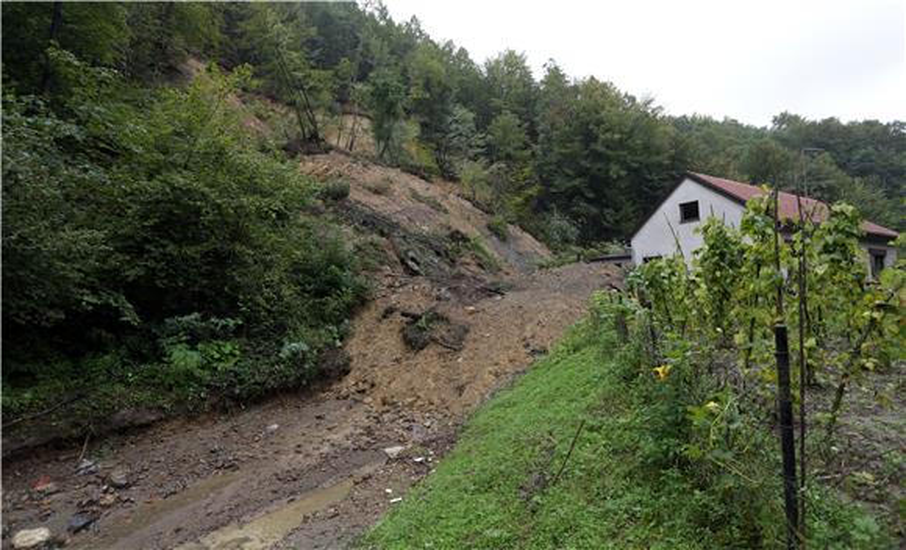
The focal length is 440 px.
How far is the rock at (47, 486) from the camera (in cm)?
490.6
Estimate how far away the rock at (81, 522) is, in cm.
454.3
